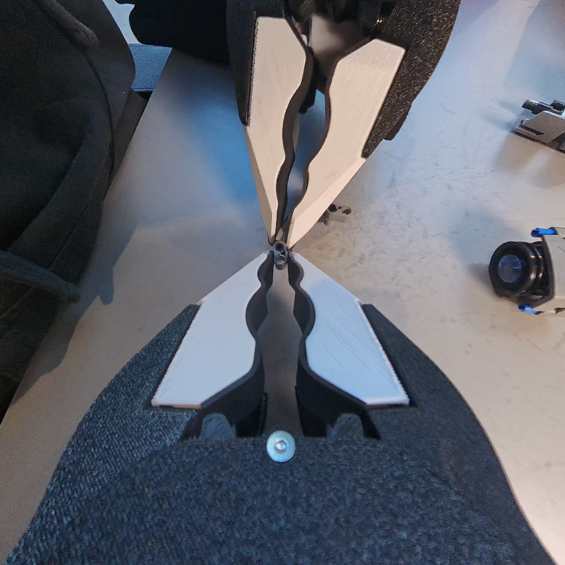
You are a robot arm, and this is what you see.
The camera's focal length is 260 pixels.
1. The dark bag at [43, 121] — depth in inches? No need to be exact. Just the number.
6
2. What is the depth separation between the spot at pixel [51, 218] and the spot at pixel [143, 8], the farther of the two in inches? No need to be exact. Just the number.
4
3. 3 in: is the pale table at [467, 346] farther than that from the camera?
yes
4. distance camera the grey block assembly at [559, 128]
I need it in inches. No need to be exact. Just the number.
6
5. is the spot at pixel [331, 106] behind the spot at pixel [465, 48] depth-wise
no
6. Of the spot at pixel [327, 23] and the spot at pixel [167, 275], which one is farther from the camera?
spot at pixel [167, 275]
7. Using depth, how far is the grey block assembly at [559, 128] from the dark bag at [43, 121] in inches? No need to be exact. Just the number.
13
